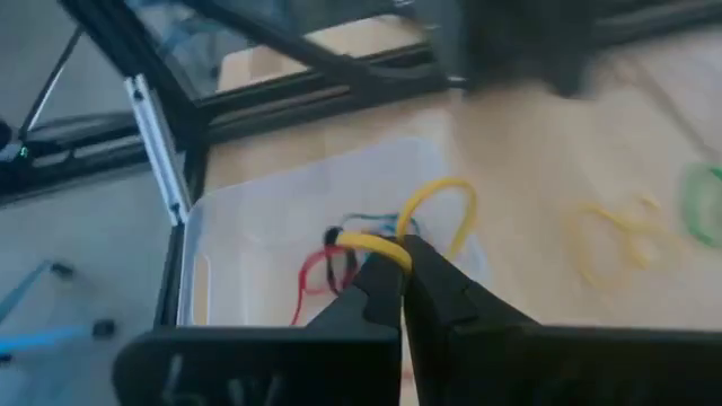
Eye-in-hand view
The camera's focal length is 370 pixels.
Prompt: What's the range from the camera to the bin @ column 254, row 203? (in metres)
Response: roughly 0.377 metres

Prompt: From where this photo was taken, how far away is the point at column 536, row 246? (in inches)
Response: roughly 11.8 inches

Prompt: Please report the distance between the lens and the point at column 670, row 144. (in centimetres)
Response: roughly 32.9 centimetres

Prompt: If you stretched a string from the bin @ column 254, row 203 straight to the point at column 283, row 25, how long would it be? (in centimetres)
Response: roughly 17.5 centimetres

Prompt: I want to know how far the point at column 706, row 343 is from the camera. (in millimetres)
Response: roughly 34 millimetres

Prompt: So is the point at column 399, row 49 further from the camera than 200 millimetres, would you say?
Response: yes

